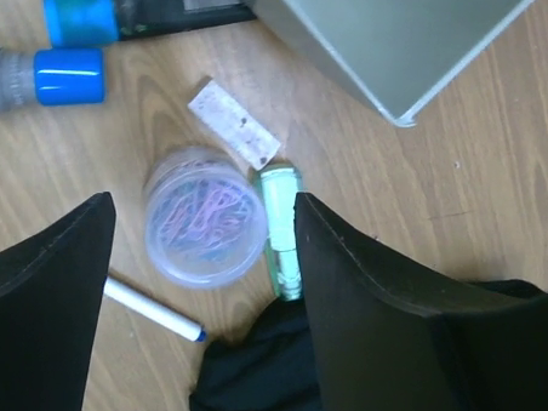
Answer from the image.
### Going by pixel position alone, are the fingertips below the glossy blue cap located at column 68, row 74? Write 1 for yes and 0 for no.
1

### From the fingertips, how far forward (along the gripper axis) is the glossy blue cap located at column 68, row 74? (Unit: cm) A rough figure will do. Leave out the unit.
9

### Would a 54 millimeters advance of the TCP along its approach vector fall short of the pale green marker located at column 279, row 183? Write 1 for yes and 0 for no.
1

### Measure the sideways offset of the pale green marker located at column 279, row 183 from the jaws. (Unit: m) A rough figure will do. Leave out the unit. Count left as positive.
-0.04

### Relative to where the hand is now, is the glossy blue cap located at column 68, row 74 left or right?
left

